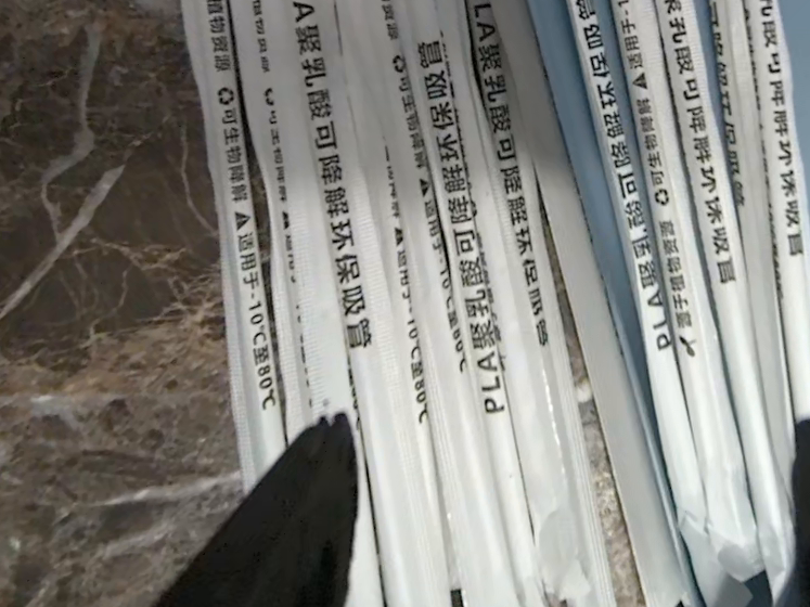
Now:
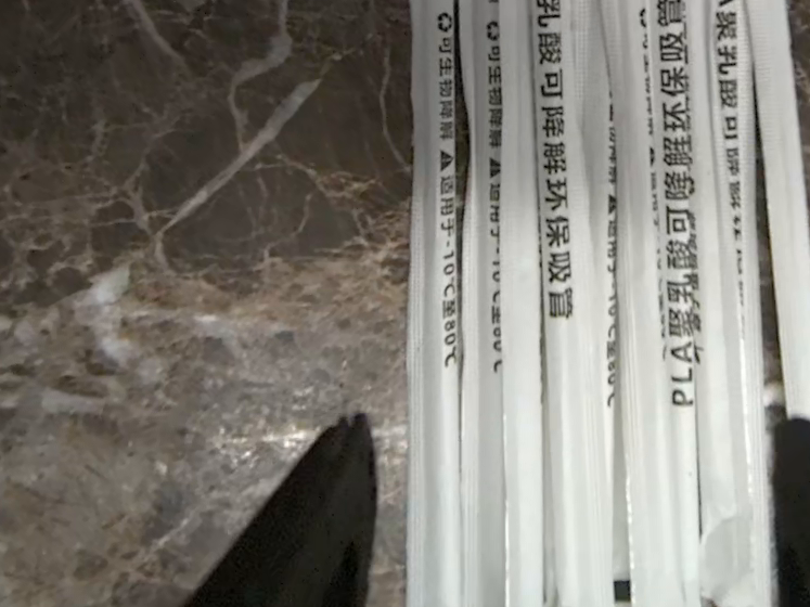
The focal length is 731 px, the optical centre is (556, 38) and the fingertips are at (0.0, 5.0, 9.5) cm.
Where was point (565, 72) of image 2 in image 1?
[337, 123]
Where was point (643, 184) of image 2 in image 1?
[419, 213]
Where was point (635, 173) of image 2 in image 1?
[412, 205]
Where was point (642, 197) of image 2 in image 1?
[420, 225]
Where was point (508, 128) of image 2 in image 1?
[292, 182]
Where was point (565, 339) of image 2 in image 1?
[367, 367]
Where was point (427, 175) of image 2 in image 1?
[228, 236]
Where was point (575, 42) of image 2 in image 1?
[347, 95]
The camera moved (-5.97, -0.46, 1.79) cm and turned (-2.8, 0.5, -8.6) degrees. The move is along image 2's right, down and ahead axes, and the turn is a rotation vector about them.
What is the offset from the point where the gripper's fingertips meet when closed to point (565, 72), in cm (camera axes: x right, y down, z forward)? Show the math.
Same point in image 1: (337, 123)
Lens distortion: small
Without the rotation = (337, 123) rotated by (2.8, -0.5, 8.6) degrees = (323, 53)
Disparity in x = 323 - 565 = -242 px
Pixels from centre = 323 - 556 = -233 px
Depth = (focal length * move right - pixels from centre * move ahead) / disparity = (731 * (-5.97) - (-233) * 1.79) / (-242) = (-4364.07 - (-417.07)) / (-242) = -3947 / (-242) = 16.3 cm
Right of the camera = (x - centre x) * depth / focal length = (565 - 556) * 16.3 / 731 = 0.2 cm
Down from the camera = (y - centre y) * depth / focal length = (72 - 38) * 16.3 / 731 = 0.8 cm
From the fingertips = (right, down, depth) - fingertips = (0.2, 0.8, 16.3) - (0.0, 5.0, 9.5) = (0.2, -4.2, 6.8) cm
Between the fingers? no
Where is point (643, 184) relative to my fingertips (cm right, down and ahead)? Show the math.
Same point in image 1: (419, 213)
Lens distortion: small
Without the rotation = (419, 213) rotated by (2.8, -0.5, 8.6) degrees = (392, 153)
Disparity in x = 392 - 643 = -251 px
Pixels from centre = 392 - 556 = -164 px
Depth = (focal length * move right - pixels from centre * move ahead) / disparity = (731 * (-5.97) - (-164) * 1.79) / (-251) = (-4364.07 - (-293.56)) / (-251) = -4070.51 / (-251) = 16.2 cm
Right of the camera ~ 1.9 cm
Down from the camera ~ 3.0 cm
From the fingertips = (right, down, depth) - fingertips = (1.9, 3.0, 16.2) - (0.0, 5.0, 9.5) = (1.9, -2.0, 6.7) cm
Between the fingers? no
